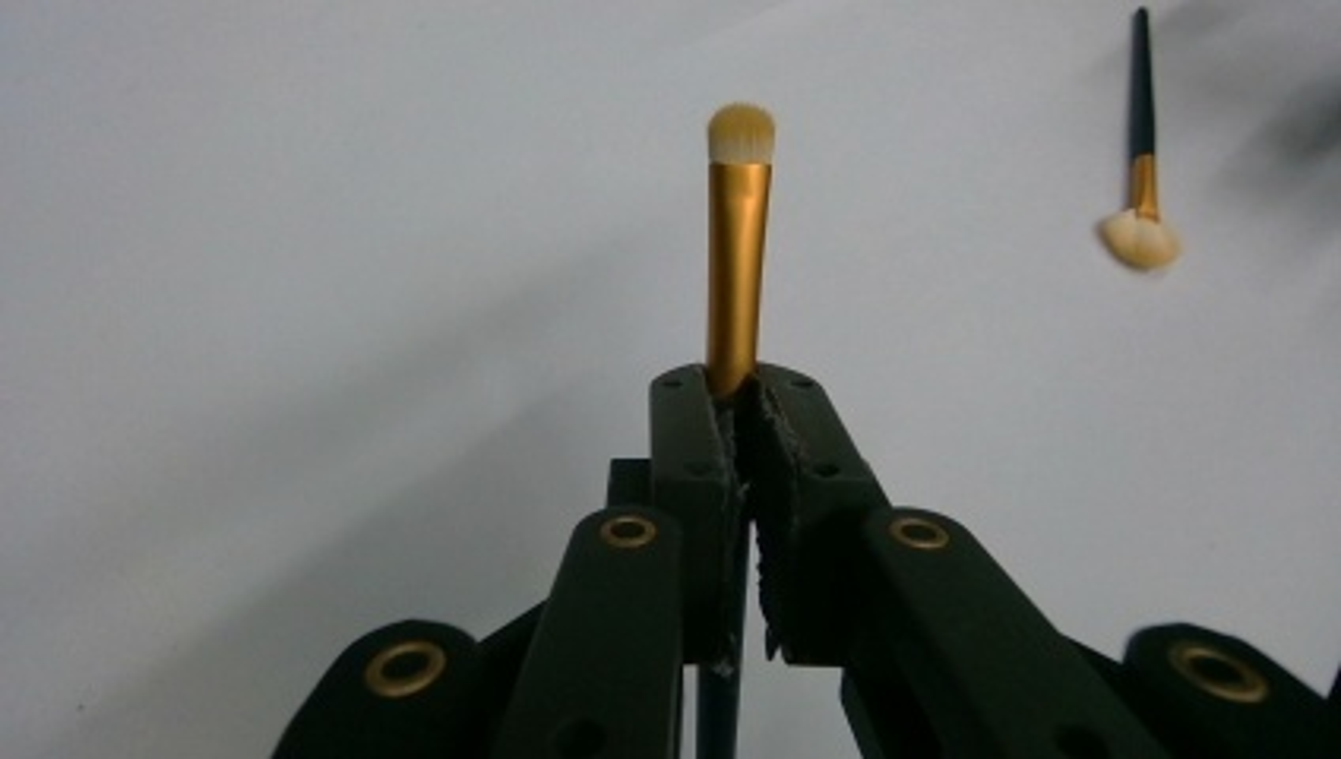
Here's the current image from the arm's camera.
Compute the real length of the brush located at [741, 121]. Don't use digits. Answer: Four centimetres
